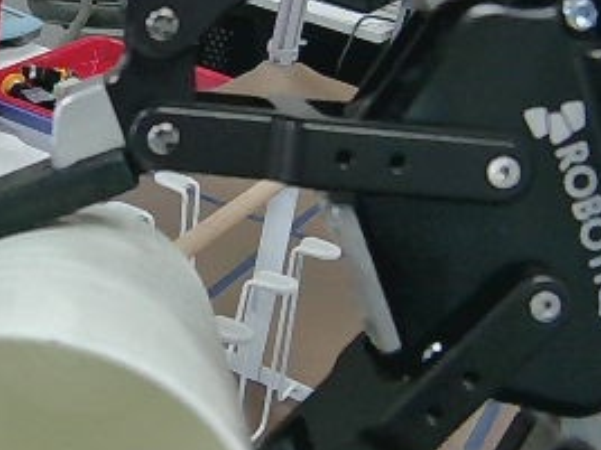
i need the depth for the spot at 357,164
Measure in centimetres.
18 centimetres
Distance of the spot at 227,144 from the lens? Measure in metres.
0.18 metres
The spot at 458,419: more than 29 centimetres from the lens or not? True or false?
false
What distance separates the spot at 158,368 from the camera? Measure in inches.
5 inches
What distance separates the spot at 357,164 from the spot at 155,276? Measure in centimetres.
4 centimetres
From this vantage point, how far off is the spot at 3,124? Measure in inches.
49 inches
